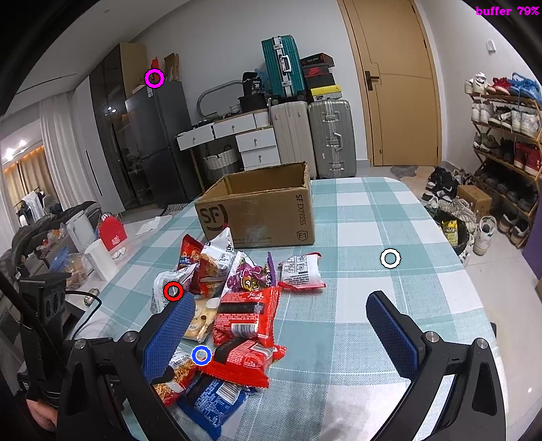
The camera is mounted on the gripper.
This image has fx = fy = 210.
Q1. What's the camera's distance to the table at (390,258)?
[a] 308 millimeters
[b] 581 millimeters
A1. a

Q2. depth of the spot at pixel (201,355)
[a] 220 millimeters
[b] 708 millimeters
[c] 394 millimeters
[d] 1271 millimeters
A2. a

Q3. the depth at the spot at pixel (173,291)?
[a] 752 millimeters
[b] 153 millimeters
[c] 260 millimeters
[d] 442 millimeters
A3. c

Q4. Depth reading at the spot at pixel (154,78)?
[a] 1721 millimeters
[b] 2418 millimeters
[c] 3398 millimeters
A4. a

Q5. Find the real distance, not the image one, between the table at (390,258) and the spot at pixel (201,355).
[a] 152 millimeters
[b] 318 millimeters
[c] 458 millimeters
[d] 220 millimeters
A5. b

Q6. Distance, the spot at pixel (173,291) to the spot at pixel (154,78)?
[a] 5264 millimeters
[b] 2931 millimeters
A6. b

